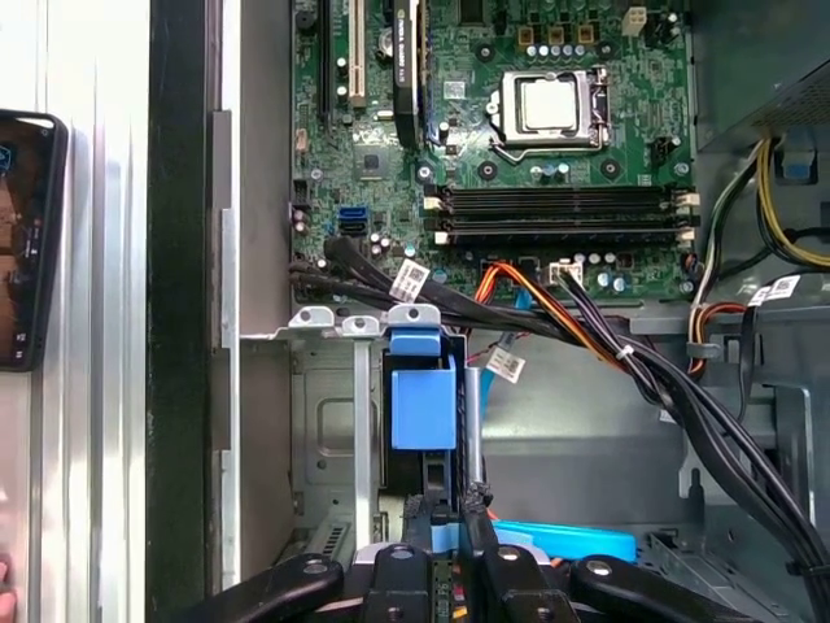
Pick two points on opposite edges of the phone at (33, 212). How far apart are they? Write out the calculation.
True size ~ 16.4 cm
Edge pixels: (33, 113), (33, 369)
Size in the image = 369 - 113 = 256 px
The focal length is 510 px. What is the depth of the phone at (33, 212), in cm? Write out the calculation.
Distance from the camera = focal length * true size / size in the image = 510 * 16.4 / 256 = 32.7 cm
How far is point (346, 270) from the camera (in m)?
0.264
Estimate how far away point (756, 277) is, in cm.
31.4
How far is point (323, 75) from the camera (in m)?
0.313
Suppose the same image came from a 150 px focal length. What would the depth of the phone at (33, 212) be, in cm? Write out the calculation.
Distance from the camera = focal length * true size / size in the image = 150 * 16.4 / 256 = 9.6 cm
